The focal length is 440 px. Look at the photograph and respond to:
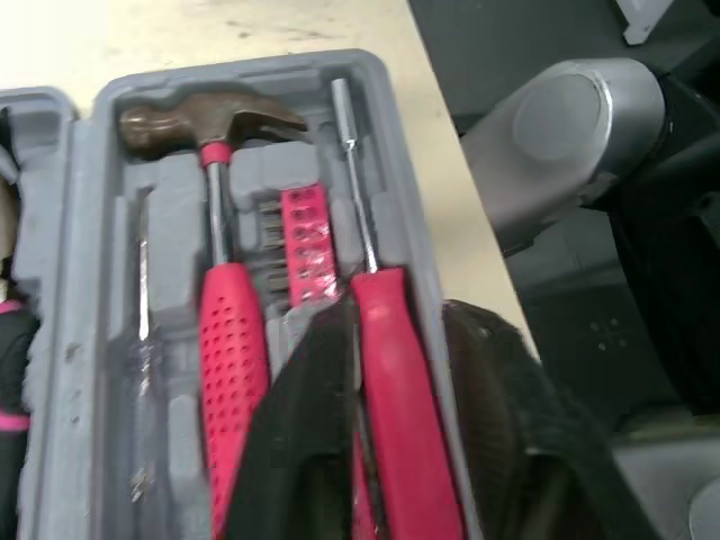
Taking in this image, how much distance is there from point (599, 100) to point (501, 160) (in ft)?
0.22

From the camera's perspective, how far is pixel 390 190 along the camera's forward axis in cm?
16.6

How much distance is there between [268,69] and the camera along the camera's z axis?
0.18m

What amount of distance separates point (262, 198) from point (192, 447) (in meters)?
0.09

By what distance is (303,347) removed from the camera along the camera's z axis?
75mm

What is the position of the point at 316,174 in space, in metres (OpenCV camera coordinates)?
(-0.016, -0.036, 0.165)

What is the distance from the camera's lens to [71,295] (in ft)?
0.47

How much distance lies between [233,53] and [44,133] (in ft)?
0.29

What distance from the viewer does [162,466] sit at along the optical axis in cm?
13.4

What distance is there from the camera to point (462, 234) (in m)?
0.18

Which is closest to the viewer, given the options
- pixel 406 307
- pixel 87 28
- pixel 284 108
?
pixel 406 307

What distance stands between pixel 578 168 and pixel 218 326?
23.4cm

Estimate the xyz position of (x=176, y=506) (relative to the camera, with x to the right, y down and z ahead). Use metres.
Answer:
(-0.055, 0.070, 0.131)

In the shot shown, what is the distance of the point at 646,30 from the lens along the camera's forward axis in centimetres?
105.8

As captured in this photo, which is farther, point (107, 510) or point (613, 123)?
point (613, 123)

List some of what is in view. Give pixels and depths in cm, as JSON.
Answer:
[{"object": "driver", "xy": [394, 383], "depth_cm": 13.4}]

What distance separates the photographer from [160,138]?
0.17 m

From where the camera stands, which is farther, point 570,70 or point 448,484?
point 570,70
